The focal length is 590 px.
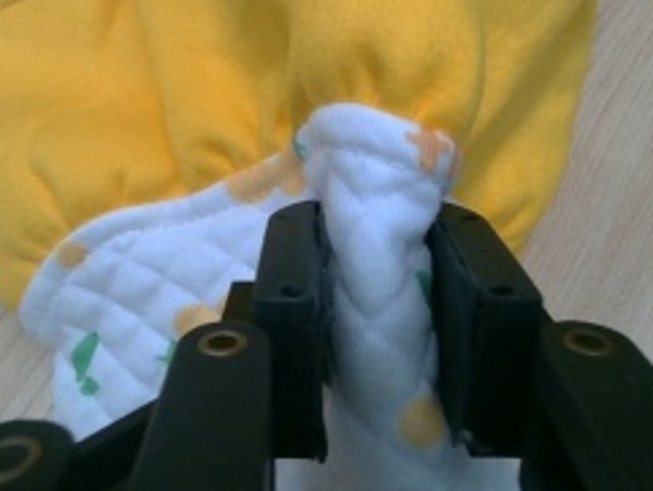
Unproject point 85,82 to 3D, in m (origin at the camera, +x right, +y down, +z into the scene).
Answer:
(-0.055, -0.037, 0.130)

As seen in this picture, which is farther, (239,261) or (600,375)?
(239,261)

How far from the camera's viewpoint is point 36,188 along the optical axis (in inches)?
5.09

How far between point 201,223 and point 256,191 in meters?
0.013

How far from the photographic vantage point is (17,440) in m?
0.059

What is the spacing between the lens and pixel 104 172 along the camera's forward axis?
12.5cm

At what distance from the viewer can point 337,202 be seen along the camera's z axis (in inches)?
3.61

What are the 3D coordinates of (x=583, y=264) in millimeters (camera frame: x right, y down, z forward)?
(74, 5, 172)

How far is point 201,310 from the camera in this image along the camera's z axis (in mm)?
110

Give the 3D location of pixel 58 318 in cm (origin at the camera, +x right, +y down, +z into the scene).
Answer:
(-5.9, 1.6, 12.8)

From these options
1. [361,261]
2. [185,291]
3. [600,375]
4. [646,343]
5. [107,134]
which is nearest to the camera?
[600,375]

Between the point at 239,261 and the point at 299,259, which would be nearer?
the point at 299,259

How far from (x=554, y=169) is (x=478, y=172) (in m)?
0.026

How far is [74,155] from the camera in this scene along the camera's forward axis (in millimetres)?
131

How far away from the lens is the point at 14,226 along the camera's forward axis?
0.412 feet

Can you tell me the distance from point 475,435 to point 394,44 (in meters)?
0.057

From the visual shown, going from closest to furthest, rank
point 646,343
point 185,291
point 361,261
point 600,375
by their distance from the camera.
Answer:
point 600,375
point 361,261
point 185,291
point 646,343

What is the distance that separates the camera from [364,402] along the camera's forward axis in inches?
3.50

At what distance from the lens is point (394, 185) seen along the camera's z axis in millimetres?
90

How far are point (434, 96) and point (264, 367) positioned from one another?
50 millimetres

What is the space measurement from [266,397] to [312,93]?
0.170ft

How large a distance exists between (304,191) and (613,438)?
0.070 metres

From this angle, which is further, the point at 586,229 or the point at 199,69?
the point at 586,229
